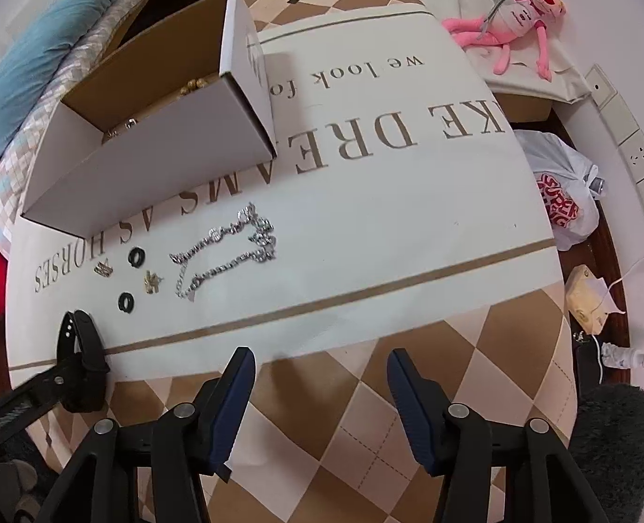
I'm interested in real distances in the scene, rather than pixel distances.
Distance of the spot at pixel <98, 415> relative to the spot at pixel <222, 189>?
20.0 cm

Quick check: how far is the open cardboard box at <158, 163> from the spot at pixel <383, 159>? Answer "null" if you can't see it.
12.8 cm

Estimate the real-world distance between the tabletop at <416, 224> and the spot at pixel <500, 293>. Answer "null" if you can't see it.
5.9 cm

